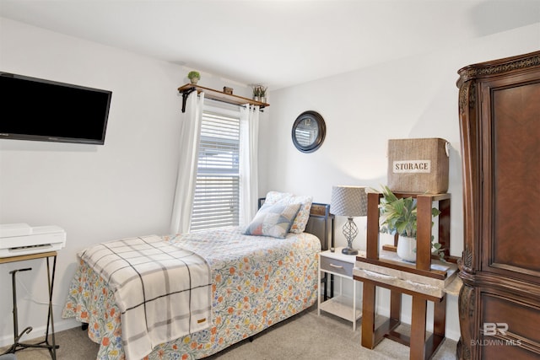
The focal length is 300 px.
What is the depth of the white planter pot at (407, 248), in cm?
224.4
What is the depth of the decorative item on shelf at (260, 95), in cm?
373.2
